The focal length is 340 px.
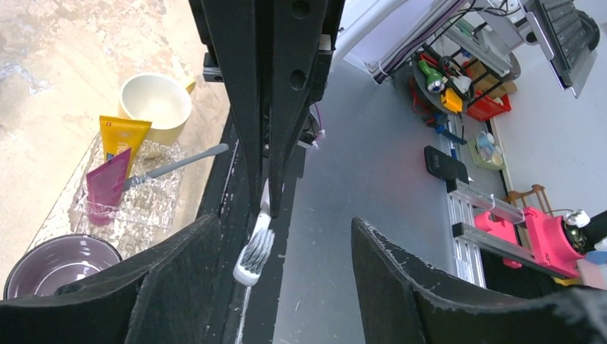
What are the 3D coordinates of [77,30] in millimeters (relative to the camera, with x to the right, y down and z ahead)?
(-343, -215, 501)

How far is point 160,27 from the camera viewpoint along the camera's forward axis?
1.917 feet

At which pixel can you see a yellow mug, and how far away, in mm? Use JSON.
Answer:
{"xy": [157, 103], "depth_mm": 455}

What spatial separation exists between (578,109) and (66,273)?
2945 mm

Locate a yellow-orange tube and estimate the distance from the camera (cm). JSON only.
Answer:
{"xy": [122, 138], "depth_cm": 34.0}

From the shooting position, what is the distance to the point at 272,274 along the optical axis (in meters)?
0.490

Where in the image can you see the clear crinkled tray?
(133, 213)

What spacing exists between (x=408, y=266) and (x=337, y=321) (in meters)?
0.469

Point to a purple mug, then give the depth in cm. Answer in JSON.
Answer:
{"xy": [59, 263], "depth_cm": 34.4}

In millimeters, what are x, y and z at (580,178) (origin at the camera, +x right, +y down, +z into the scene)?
(1790, 43, 2165)

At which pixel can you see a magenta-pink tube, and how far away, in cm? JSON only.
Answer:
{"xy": [106, 185], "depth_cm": 32.0}

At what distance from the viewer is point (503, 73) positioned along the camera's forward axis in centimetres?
132.8

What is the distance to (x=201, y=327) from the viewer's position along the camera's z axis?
0.118 meters

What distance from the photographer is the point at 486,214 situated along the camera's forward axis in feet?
2.715

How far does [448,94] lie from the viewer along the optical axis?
2.704ft

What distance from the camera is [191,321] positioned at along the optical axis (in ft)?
0.351

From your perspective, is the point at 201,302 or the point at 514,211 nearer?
the point at 201,302

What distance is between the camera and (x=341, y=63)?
2.639 ft

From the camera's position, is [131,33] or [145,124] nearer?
[145,124]

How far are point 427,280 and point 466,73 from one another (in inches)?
37.65

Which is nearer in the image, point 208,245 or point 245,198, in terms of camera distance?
point 208,245

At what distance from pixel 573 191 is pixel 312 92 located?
265.3cm
